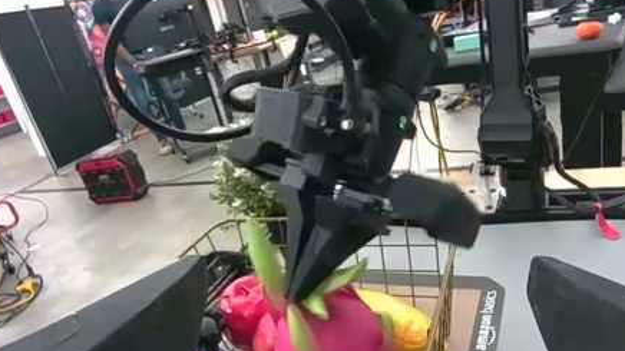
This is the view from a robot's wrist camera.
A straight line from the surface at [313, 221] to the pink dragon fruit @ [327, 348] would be 0.091 m long.
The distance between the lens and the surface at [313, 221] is 0.305 m.
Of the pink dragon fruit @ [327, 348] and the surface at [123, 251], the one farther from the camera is the surface at [123, 251].
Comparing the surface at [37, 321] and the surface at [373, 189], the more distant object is the surface at [37, 321].
